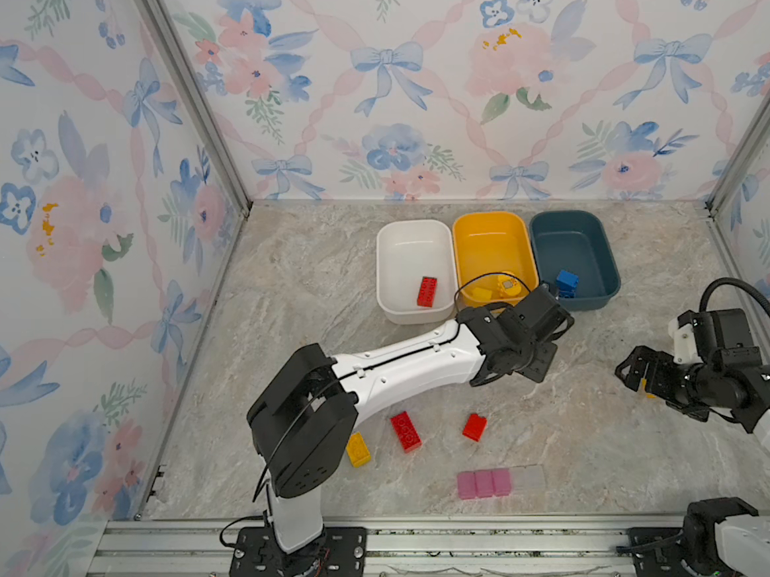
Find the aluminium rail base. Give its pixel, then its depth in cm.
(614, 557), 76.7 cm
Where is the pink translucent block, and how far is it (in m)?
(529, 479), 0.823 m
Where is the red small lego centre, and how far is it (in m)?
(475, 425), 0.881 m
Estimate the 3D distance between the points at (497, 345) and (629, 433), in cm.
43.3
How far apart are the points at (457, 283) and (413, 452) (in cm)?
32.9
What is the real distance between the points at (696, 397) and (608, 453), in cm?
25.3
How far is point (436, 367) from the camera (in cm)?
54.2
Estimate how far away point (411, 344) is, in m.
0.55
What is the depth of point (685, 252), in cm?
114.2
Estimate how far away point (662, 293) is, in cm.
106.9
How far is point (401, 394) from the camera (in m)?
0.52
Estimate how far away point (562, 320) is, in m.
0.66
